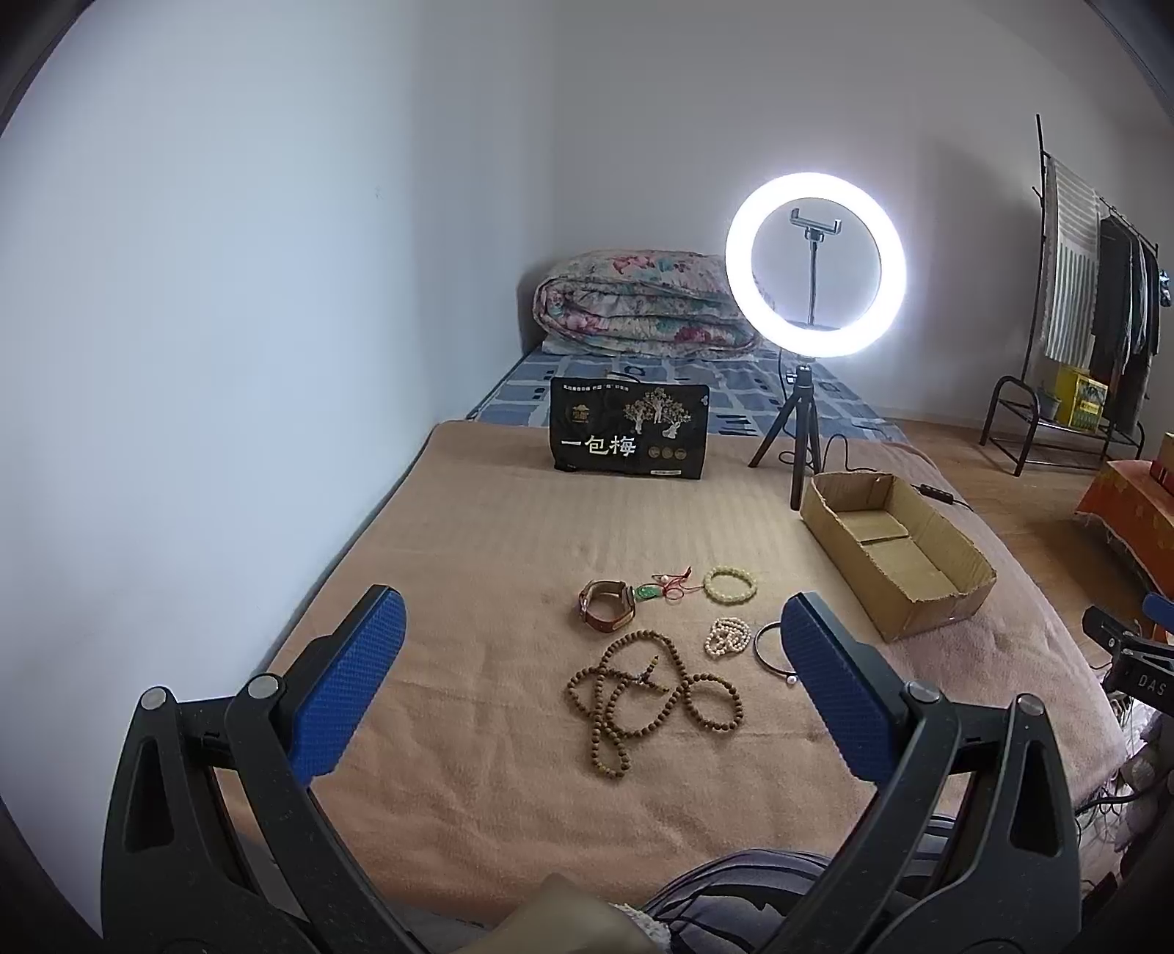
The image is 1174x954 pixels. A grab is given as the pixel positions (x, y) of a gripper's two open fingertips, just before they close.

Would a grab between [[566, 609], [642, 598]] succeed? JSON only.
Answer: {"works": true}

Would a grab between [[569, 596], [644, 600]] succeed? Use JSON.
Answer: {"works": true}

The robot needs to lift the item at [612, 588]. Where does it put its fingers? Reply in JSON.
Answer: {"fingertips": [[569, 608], [643, 610]]}

